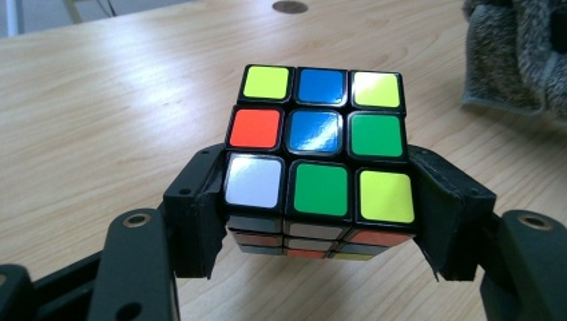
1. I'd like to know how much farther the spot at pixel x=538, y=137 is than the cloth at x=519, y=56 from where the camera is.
Roughly 3.2 centimeters.
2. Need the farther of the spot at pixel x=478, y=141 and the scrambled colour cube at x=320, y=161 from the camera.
The spot at pixel x=478, y=141.
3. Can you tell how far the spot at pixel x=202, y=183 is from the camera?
Roughly 7.8 centimeters.
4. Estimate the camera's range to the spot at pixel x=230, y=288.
Roughly 14.0 centimeters.
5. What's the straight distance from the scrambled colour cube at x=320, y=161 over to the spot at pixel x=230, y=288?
Roughly 8.9 centimeters.
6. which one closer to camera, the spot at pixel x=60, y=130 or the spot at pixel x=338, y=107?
The spot at pixel x=338, y=107.
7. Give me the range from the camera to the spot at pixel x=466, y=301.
Roughly 14.0 centimeters.
